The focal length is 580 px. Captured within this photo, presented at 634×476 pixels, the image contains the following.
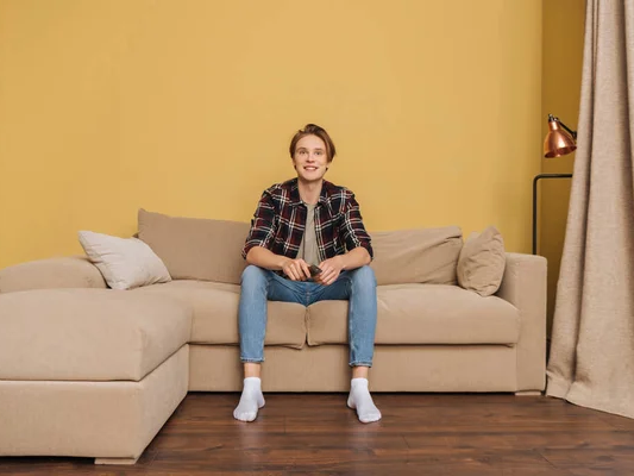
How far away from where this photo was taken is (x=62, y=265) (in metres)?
2.30

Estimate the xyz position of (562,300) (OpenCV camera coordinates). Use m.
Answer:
(1.05, 0.27, 2.50)

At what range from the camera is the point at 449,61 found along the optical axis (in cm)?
347

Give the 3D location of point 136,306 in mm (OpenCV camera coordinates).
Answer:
(-562, 213, 1780)

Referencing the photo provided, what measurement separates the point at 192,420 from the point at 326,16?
8.10ft

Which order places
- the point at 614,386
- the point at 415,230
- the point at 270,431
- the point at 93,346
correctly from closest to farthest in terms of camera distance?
1. the point at 93,346
2. the point at 270,431
3. the point at 614,386
4. the point at 415,230

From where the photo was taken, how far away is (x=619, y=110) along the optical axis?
92.8 inches

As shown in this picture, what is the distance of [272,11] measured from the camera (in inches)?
134

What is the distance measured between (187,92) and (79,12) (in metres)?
0.79

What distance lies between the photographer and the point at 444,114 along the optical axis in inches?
136

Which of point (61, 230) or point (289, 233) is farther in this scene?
point (61, 230)

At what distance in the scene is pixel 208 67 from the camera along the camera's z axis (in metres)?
3.39

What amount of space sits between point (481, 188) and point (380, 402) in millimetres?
1698

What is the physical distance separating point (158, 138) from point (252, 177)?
60 cm

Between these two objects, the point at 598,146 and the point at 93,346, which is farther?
the point at 598,146

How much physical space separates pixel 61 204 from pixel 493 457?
2758 millimetres

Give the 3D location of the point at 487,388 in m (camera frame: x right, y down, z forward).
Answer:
(0.70, 0.62, 2.40)

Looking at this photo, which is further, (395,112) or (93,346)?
(395,112)

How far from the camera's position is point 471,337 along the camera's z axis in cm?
237

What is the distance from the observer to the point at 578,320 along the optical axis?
2.46 m

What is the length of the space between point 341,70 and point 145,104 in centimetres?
118

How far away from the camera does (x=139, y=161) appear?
3378 millimetres

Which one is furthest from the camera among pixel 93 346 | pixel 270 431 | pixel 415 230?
pixel 415 230
